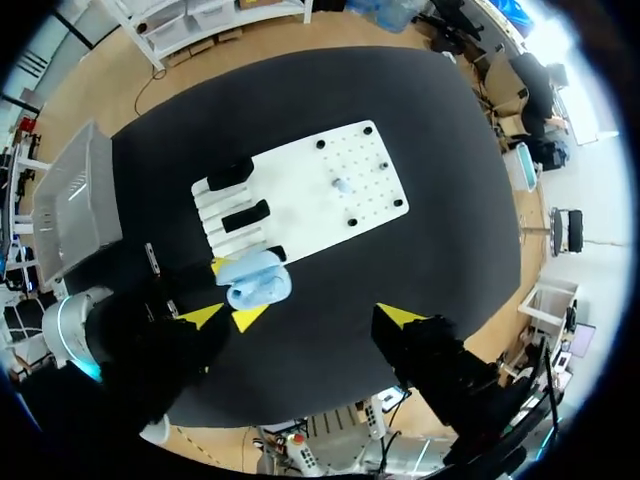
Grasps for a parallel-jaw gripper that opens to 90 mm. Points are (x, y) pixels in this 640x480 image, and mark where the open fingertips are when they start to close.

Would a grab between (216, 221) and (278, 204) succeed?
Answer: Yes

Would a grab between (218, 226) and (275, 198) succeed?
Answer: Yes

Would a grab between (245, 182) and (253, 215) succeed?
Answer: No

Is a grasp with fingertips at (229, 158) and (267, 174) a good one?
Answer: Yes

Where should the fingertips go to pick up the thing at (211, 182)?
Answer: [[229, 163], [238, 193]]

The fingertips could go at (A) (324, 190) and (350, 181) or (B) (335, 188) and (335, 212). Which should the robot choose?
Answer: A

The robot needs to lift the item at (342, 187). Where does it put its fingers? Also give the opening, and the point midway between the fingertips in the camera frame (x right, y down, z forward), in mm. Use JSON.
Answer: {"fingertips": [[328, 191], [348, 183]], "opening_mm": 31, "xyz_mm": [43, -63, 286]}

